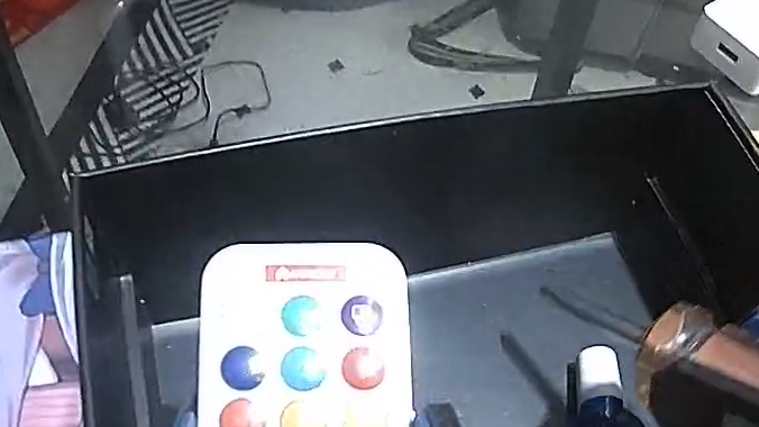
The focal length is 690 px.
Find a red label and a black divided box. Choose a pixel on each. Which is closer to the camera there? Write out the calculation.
Red label: at (276, 272), depth ≈ 13.2 cm
Black divided box: at (645, 201), depth ≈ 20.3 cm
Depths: 13.2 < 20.3
Closer: red label
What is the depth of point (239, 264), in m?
0.132
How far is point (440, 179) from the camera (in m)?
0.181
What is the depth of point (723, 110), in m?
0.165
